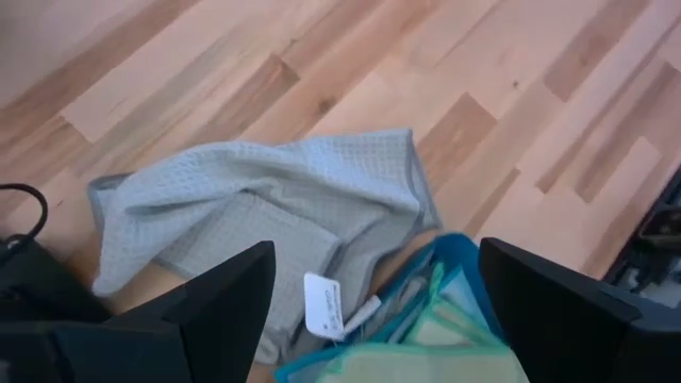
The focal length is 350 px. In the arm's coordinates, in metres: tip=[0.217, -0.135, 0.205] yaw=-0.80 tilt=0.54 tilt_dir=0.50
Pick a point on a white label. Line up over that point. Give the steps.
White label: at (322, 287)
Spot straight below the gripper: (322, 254)
Gap right in the image ≈ -0.002 m
Gap up in the image ≈ -0.026 m
Image right, in the arm's axes = (cos(yaw), sin(yaw)) = (cos(-0.80), sin(-0.80)) = (0.697, -0.717)
Image up, in the arm's axes = (-sin(yaw), cos(yaw)) = (0.717, 0.697)
Move = gap right * image right + gap up * image up = -0.002 * (0.697, -0.717) + (-0.026) * (0.717, 0.697) = (-0.020, -0.017) m
New position = tip + move = (0.217, -0.135) + (-0.020, -0.017) = (0.197, -0.152) m
Length of the move = sqrt((-0.020)^2 + (-0.017)^2) = 0.026 m
Already lined up (within 0.02 m)? 0.026 >= 0.02, so no
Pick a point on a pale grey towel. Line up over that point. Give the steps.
Pale grey towel: at (325, 195)
Spot straight below the gripper: (322, 254)
Gap right in the image ≈ 0.003 m
Gap up in the image ≈ 0.053 m
Image right, in the arm's axes = (cos(yaw), sin(yaw)) = (cos(-0.80), sin(-0.80)) = (0.697, -0.717)
Image up, in the arm's axes = (-sin(yaw), cos(yaw)) = (0.717, 0.697)
Move = gap right * image right + gap up * image up = 0.003 * (0.697, -0.717) + 0.053 * (0.717, 0.697) = (0.040, 0.035) m
New position = tip + move = (0.217, -0.135) + (0.040, 0.035) = (0.257, -0.100) m
Length of the move = sqrt(0.040^2 + 0.035^2) = 0.053 m
Already lined up (within 0.02 m)? 0.053 >= 0.02, so no
